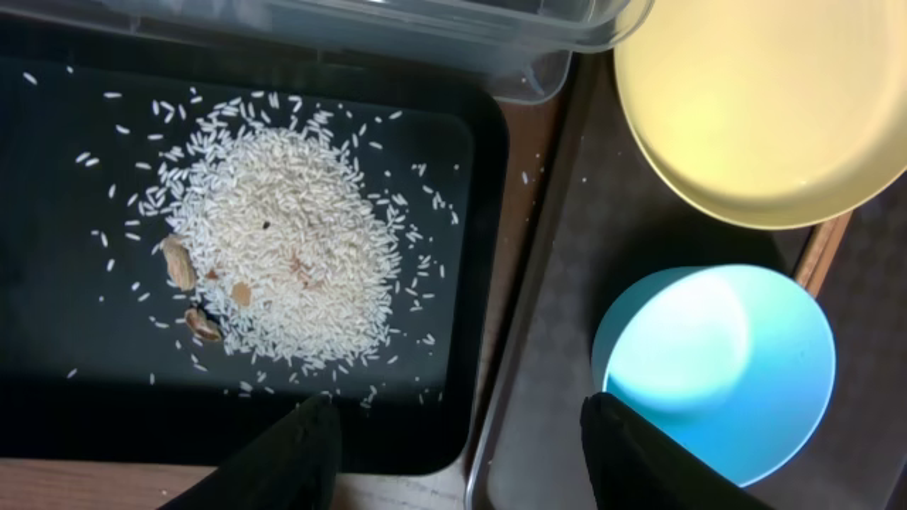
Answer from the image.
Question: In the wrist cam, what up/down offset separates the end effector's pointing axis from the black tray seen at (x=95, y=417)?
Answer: 10.8 cm down

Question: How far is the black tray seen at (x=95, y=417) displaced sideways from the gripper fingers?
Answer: 18.8 cm left

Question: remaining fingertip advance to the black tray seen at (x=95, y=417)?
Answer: 10.5 cm

